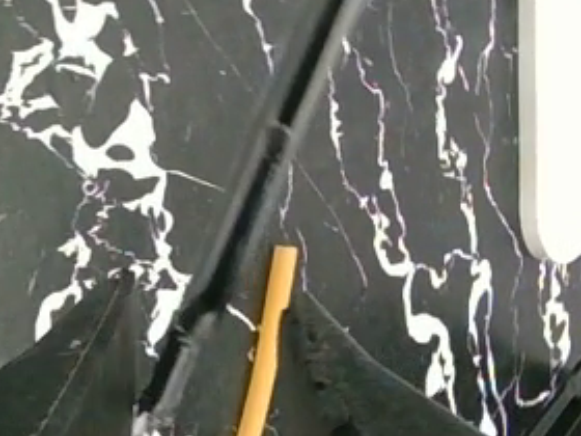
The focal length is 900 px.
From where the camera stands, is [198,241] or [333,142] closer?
[198,241]

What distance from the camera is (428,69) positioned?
351mm

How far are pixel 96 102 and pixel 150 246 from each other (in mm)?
45

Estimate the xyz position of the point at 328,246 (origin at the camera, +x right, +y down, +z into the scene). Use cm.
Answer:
(1.3, 1.0, 31.7)

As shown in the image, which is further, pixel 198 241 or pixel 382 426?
pixel 198 241

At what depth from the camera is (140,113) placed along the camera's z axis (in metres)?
0.245

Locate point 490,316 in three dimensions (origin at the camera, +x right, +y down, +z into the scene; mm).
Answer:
(90, 44, 416)

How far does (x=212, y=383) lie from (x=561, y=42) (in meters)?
0.233

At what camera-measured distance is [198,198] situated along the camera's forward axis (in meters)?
0.266

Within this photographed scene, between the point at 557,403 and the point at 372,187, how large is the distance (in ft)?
0.724

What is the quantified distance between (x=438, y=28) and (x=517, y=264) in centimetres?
13.2

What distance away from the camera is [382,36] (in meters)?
0.326

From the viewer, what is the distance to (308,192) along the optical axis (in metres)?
0.305

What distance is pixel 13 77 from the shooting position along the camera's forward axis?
21.3 cm

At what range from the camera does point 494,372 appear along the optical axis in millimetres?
428

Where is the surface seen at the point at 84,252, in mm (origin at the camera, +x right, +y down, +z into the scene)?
(-55, 9, 237)

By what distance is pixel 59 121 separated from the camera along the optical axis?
225 mm

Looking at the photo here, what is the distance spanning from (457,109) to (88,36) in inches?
7.33

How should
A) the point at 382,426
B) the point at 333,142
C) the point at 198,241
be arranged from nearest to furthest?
the point at 382,426, the point at 198,241, the point at 333,142

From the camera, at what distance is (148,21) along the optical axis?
24.2cm

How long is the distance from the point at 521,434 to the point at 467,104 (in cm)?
18.1

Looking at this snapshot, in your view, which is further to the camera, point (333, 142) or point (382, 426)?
point (333, 142)

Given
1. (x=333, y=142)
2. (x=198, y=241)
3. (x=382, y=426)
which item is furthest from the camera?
(x=333, y=142)
